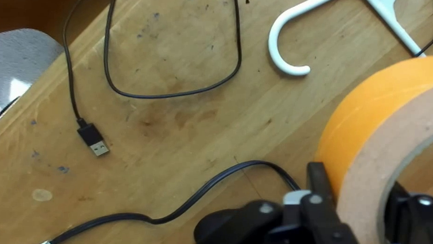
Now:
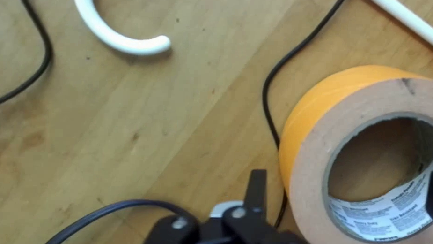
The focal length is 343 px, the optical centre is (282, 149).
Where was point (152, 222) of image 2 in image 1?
[261, 176]
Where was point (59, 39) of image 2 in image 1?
[246, 57]
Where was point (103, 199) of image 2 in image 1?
[237, 157]
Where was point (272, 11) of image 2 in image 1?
[368, 61]
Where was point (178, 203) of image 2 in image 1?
[281, 166]
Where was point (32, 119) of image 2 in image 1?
[213, 102]
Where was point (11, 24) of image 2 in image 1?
[222, 45]
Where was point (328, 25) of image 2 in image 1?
hidden
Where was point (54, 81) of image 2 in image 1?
[234, 81]
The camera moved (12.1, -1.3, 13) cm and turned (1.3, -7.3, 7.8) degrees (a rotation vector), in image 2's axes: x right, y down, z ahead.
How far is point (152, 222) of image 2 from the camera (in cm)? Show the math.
Same point in image 1: (261, 176)
Lens distortion: small
With the camera's turn undone = (261, 176) rotated by (-1.3, 7.3, -7.8) degrees = (309, 183)
Parallax in x = 309 - 152 = 157 px
Pixels from centre = 309 - 282 = 27 px
Depth = (focal length * move right - pixels from centre * move ahead) / parallax = (343 * 12.1 - 27 * 13) / 157 = (4150.3 - 351) / 157 = 3799.3 / 157 = 24.2 cm
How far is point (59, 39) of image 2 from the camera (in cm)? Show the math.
Same point in image 1: (246, 57)
Lens distortion: small
With the camera's turn undone = (246, 57) rotated by (-1.3, 7.3, -7.8) degrees = (278, 69)
Parallax in x = 278 - 59 = 219 px
Pixels from centre = 278 - 282 = -4 px
Depth = (focal length * move right - pixels from centre * move ahead) / parallax = (343 * 12.1 - (-4) * 13) / 219 = (4150.3 - (-52)) / 219 = 4202.3 / 219 = 19.2 cm
